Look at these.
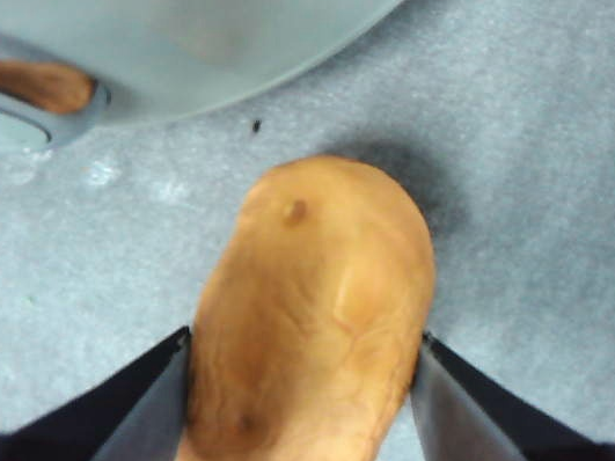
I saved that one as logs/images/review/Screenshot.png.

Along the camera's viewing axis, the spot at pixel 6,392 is 7 in out.
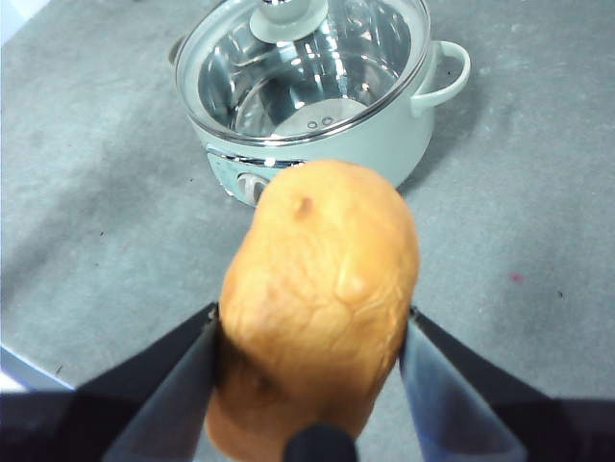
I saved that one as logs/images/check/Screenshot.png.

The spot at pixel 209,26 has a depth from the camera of 17 in.
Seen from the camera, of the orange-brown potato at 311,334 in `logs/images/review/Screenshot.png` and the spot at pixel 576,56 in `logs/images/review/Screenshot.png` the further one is the spot at pixel 576,56 in `logs/images/review/Screenshot.png`.
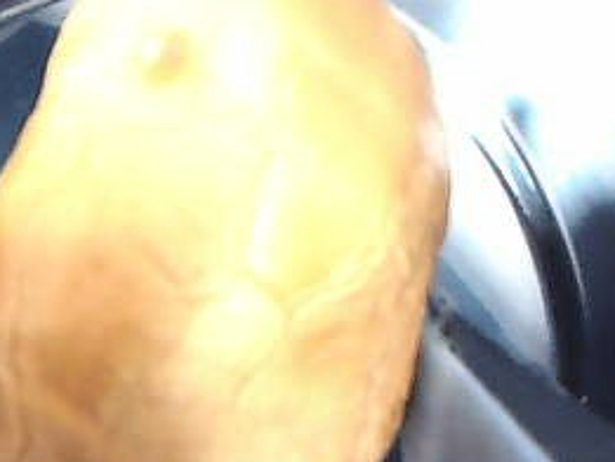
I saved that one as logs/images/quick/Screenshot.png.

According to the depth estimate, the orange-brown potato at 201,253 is 4 in from the camera.
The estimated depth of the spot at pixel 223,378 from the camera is 4 in.
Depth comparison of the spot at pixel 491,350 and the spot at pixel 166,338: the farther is the spot at pixel 491,350.
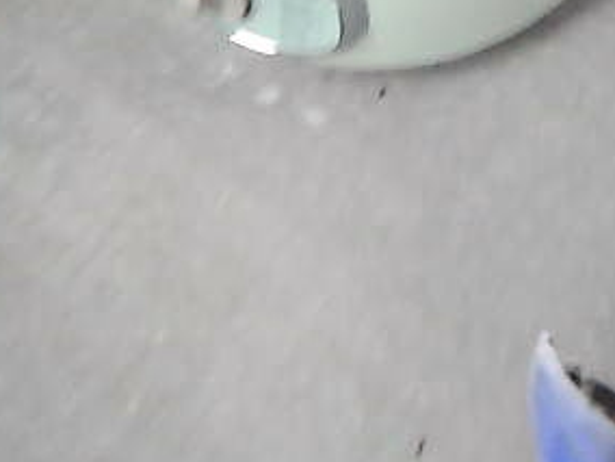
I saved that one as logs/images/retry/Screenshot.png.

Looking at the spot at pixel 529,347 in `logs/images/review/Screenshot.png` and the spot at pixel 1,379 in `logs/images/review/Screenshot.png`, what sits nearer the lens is the spot at pixel 529,347 in `logs/images/review/Screenshot.png`.
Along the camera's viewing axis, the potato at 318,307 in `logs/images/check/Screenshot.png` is 4 in out.
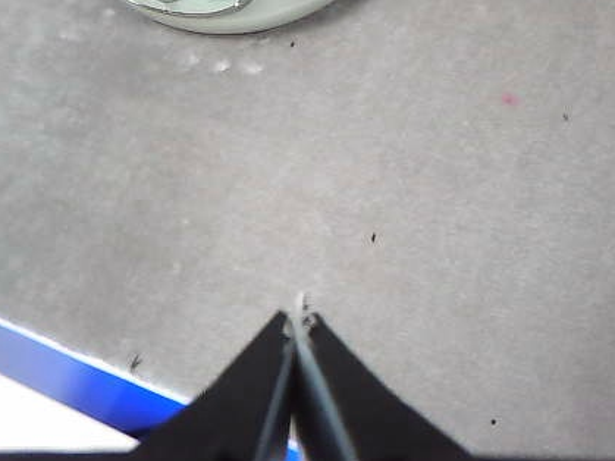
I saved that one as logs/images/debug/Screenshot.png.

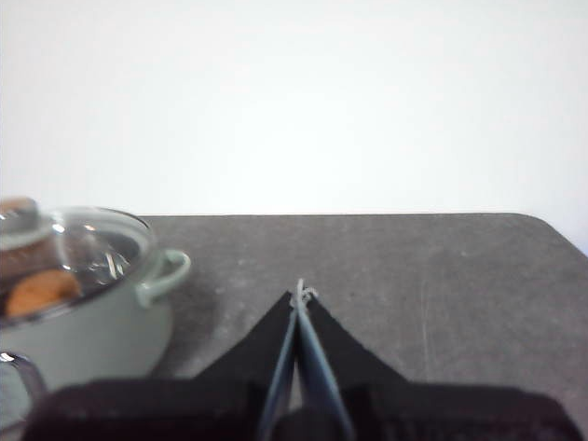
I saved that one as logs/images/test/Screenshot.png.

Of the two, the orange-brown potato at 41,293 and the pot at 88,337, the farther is the orange-brown potato.
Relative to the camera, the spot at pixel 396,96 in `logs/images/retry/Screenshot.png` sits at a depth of 18 in.
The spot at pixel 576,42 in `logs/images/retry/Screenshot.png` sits 18 in from the camera.
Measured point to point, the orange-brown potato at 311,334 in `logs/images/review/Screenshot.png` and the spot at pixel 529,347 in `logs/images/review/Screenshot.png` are 3 in apart.
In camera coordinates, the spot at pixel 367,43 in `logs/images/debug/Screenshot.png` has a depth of 19 in.
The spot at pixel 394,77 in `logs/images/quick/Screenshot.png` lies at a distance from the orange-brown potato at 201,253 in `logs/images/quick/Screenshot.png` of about 1 in.
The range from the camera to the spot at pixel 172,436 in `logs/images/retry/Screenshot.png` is 17 in.
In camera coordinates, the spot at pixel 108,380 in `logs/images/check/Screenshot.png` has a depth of 3 in.
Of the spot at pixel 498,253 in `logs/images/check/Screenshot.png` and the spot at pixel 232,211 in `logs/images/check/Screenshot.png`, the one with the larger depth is the spot at pixel 232,211 in `logs/images/check/Screenshot.png`.
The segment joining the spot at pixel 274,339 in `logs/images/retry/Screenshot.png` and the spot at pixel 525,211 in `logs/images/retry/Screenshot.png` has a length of 5 in.
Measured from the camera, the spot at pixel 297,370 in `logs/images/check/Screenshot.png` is 4 in away.
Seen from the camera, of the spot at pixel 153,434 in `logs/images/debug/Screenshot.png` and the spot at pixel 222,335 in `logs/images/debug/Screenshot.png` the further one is the spot at pixel 222,335 in `logs/images/debug/Screenshot.png`.
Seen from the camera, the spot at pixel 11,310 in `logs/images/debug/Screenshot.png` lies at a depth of 17 in.
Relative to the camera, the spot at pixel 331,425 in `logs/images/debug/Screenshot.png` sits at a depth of 4 in.
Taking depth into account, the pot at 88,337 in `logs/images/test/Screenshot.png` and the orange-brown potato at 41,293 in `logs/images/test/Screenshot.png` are 4 in apart.
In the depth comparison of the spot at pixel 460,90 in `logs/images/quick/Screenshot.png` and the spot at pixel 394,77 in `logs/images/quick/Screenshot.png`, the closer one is the spot at pixel 394,77 in `logs/images/quick/Screenshot.png`.
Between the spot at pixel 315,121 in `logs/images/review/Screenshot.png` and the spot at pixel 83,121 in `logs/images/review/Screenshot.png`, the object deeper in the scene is the spot at pixel 315,121 in `logs/images/review/Screenshot.png`.
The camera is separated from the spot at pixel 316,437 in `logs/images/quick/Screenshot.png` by 4 in.
